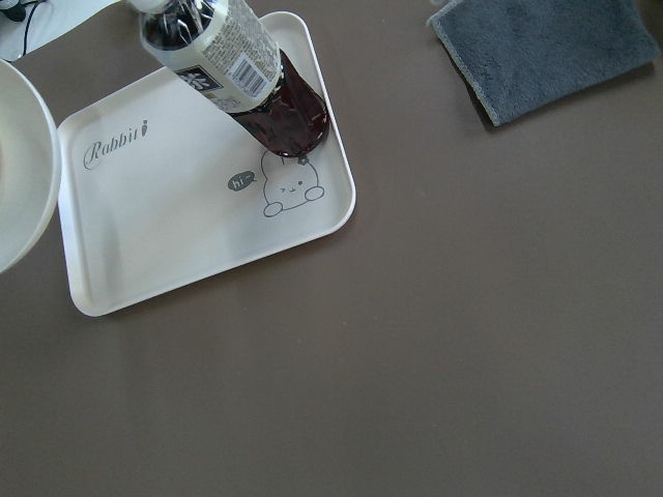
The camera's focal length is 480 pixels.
### What's the depth of the point at (238, 295) in this frame?
43.1 centimeters

### i need the depth for the point at (281, 23)
45.1 centimeters

### If you stretched a string from the point at (130, 164) straight to the point at (281, 23), how long would it be?
20.7 centimeters

### Which sits closer to the camera, the point at (556, 200) or the point at (130, 164), in this frame?
the point at (556, 200)

### i need the depth for the point at (601, 202)
34.6 centimeters

### Is the separation between the point at (521, 157) and the camera under 15 centimeters?
no

### Tell me the distance from the viewpoint to the point at (488, 441).
34.7 centimeters

